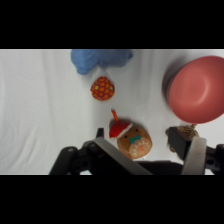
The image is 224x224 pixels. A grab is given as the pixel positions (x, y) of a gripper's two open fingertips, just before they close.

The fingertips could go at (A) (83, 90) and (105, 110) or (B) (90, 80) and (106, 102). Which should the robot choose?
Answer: B

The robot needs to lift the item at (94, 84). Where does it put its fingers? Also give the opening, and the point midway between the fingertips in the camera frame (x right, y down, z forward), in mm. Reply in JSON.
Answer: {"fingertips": [[91, 79], [113, 99]], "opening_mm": 85, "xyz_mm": [-27, -69, 348]}

